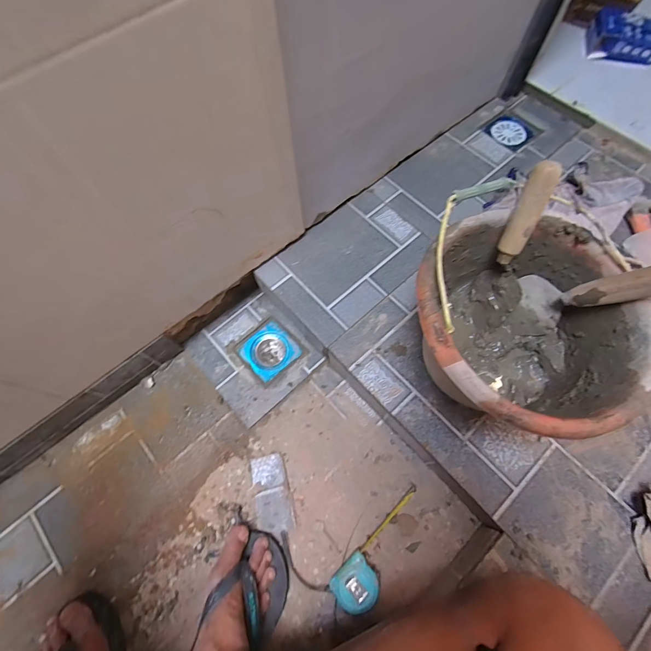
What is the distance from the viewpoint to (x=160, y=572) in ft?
1.81

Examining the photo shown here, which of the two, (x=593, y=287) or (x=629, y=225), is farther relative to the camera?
(x=629, y=225)

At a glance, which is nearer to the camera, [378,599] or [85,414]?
[378,599]

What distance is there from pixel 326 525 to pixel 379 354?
299mm

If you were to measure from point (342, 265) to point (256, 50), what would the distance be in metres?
0.37

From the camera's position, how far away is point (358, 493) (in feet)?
1.95

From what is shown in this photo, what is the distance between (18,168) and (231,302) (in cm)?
43.6

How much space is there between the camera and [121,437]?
637 mm

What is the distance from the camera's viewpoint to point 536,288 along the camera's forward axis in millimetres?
522

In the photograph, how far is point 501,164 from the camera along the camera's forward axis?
0.76 meters

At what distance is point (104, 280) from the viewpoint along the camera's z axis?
0.48m

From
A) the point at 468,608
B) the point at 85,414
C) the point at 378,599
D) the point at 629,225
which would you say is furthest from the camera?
the point at 629,225

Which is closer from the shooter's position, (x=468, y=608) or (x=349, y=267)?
(x=468, y=608)

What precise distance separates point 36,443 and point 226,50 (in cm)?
67.9

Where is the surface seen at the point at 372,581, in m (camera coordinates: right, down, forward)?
(0.070, 0.381, 0.515)

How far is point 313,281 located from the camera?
2.151 ft

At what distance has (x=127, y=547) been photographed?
1.870ft

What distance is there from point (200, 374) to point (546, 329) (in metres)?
0.60

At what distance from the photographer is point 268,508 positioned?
0.58 meters

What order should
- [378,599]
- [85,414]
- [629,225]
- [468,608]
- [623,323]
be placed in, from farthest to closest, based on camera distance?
[629,225] → [85,414] → [378,599] → [623,323] → [468,608]

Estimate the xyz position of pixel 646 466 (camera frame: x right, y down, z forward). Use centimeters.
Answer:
(49.4, 21.7, 53.2)

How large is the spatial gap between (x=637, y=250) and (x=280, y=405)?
0.71 m

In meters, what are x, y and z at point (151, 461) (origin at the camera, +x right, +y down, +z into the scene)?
(-0.310, 0.242, 0.618)
